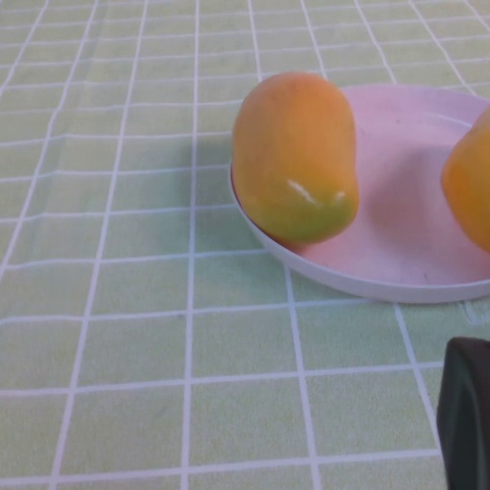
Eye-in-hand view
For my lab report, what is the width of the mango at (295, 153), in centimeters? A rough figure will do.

6 cm

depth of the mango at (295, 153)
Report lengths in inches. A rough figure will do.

11 in

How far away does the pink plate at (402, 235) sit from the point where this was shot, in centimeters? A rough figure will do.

32 cm

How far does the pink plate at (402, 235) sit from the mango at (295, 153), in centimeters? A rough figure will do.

8 cm

